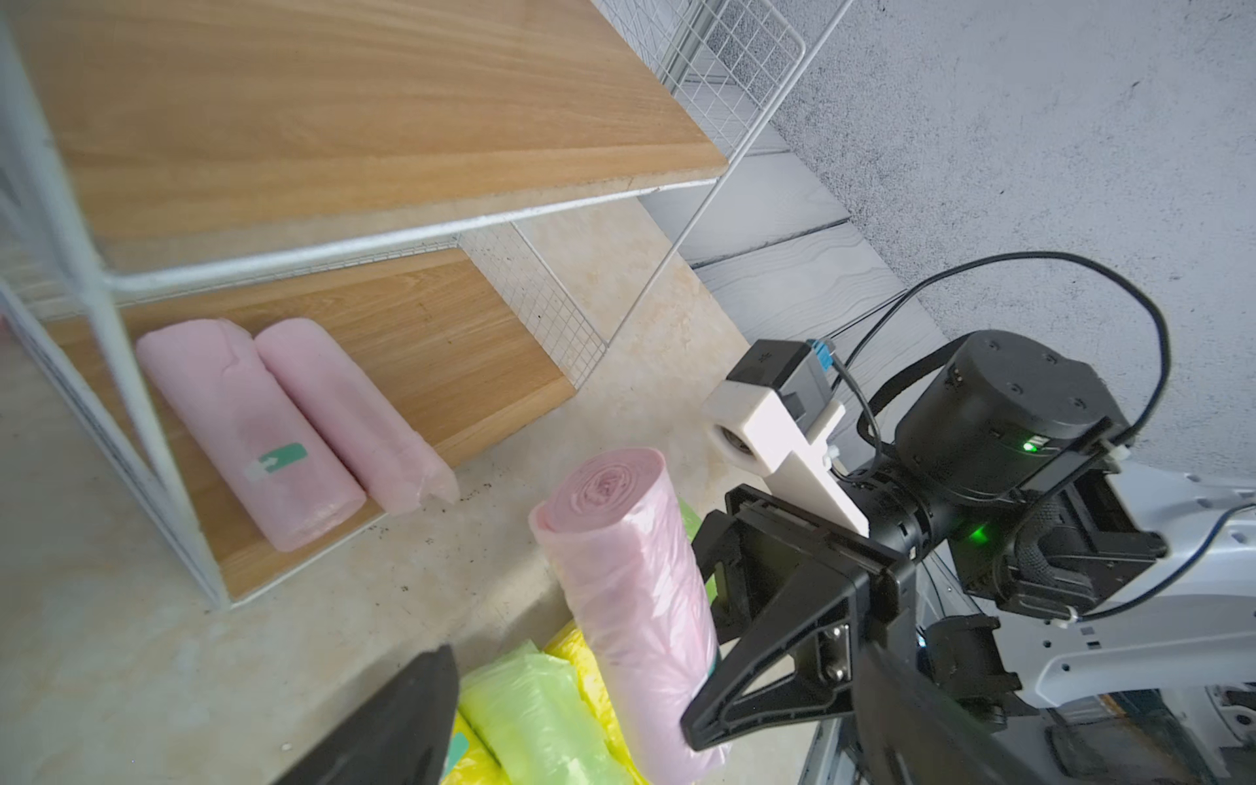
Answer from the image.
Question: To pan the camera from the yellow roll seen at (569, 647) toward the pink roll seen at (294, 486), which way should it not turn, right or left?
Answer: right

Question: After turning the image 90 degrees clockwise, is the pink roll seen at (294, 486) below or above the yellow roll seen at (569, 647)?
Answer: above

